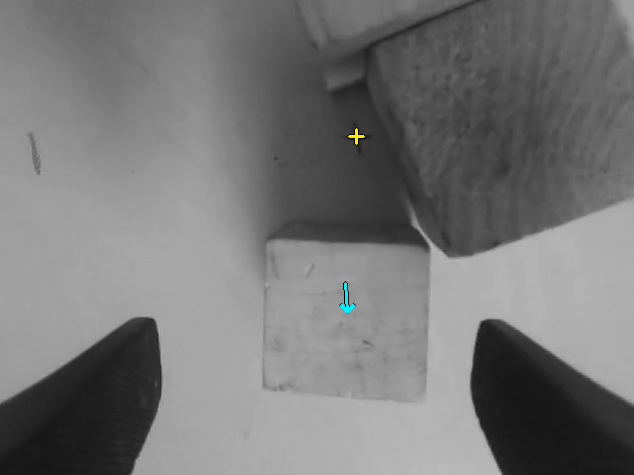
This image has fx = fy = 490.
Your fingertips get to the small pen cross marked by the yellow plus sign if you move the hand 12 millimeters right, 44 millimeters up and 52 millimeters forward.
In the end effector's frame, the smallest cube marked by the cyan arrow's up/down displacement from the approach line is 11 millimeters up.
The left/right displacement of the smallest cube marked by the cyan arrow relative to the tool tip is 6 millimeters right.
